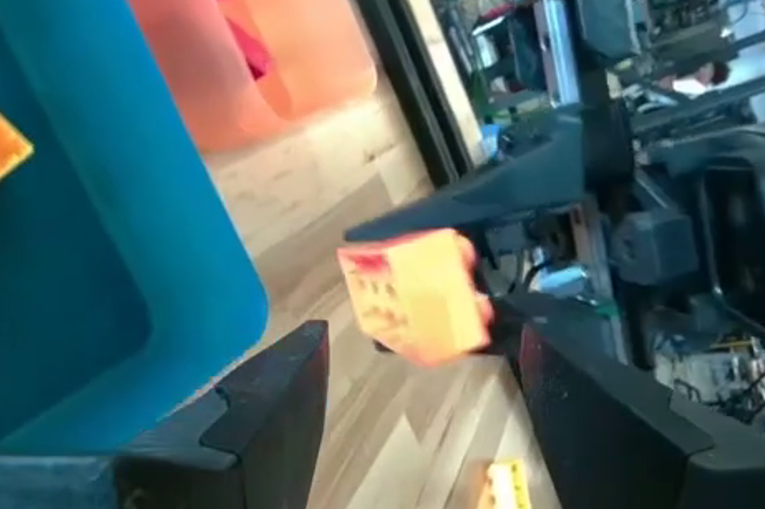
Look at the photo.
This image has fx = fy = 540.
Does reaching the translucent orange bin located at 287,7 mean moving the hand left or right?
left
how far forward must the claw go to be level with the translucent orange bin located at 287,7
29.5 centimeters
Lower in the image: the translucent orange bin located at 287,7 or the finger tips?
the finger tips
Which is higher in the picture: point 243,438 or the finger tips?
the finger tips
